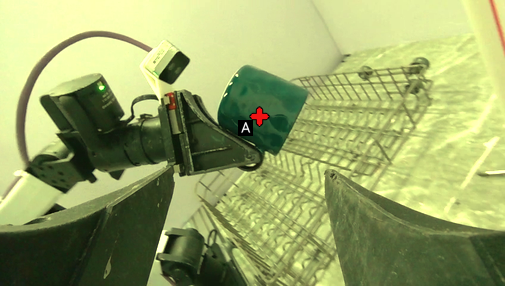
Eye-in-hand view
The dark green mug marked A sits 13.9 cm from the gripper's fingertips.
